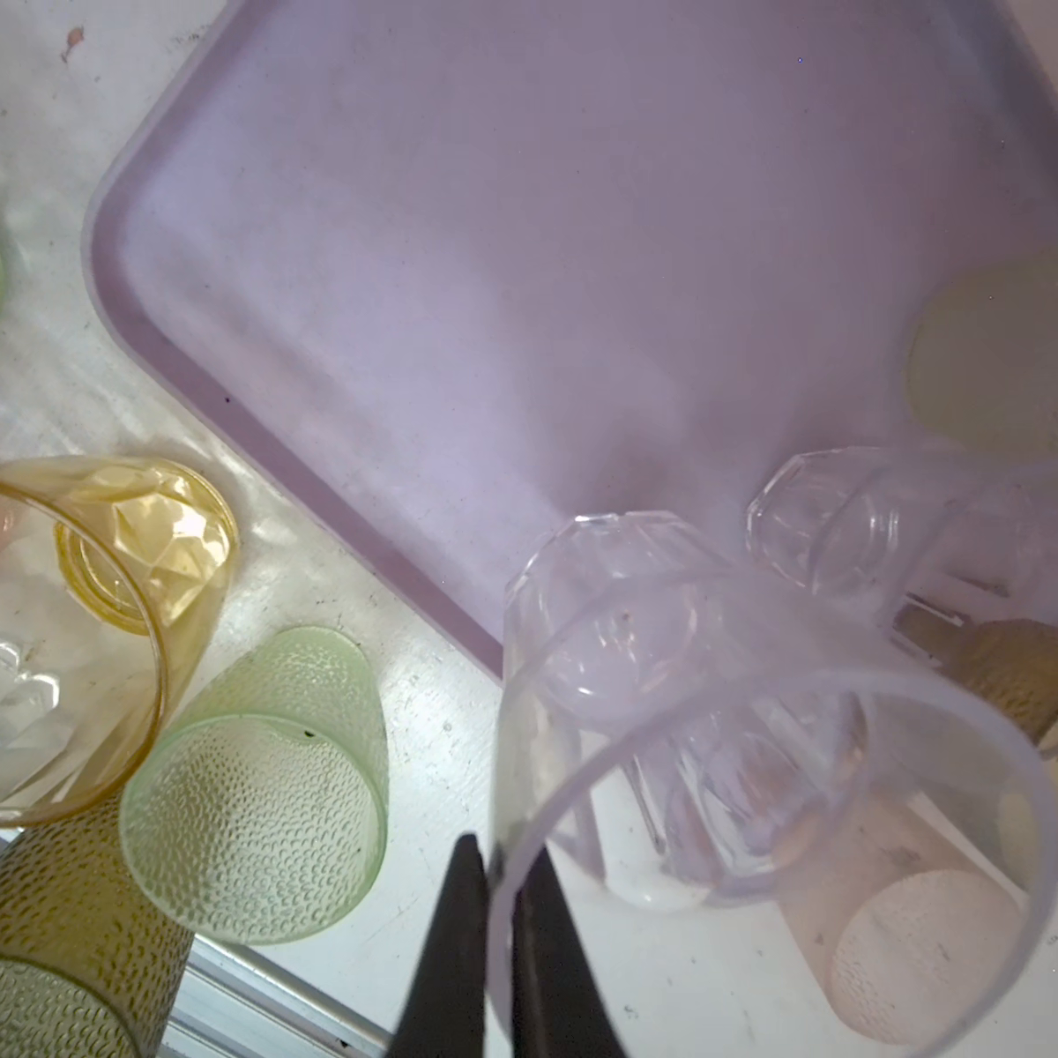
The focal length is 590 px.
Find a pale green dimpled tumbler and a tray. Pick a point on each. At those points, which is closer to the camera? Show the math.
Pale green dimpled tumbler: at (246, 843), depth ≈ 17.2 cm
Tray: at (528, 262), depth ≈ 20.5 cm
Compare the depths: 17.2 < 20.5
Answer: pale green dimpled tumbler
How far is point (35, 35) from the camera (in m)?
0.18
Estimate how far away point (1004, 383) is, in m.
0.18
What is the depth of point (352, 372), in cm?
21.0
